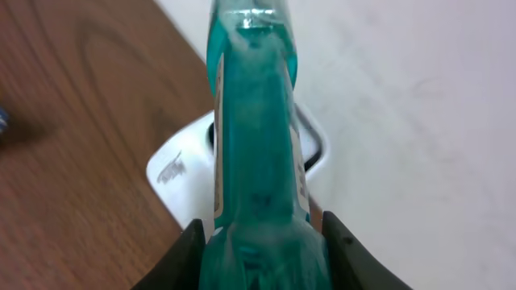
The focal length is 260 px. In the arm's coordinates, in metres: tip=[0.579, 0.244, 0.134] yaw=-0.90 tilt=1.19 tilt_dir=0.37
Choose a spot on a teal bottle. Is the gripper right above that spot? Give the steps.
Teal bottle: pixel (254, 121)
Where the gripper would land: (143, 286)
Gap right in the image ≈ -0.023 m, after correcting for the viewing angle (in raw pixels, the point is right of the landing spot)
Gap up in the image ≈ 0.024 m
Image right, in the arm's axes = (cos(yaw), sin(yaw)) = (cos(-0.90), sin(-0.90)) = (0.622, -0.783)
Image up, in the arm's axes = (-sin(yaw), cos(yaw)) = (0.783, 0.622)
Move = gap right × image right + gap up × image up = -0.023 × (0.622, -0.783) + 0.024 × (0.783, 0.622) = (0.004, 0.033) m
Target = tip + move = (0.579, 0.244) + (0.004, 0.033) = (0.583, 0.277) m
Length of the move = √(0.004² + 0.033²) = 0.033 m
Lined up (within 0.02 m)? 0.033 ≥ 0.02, so no
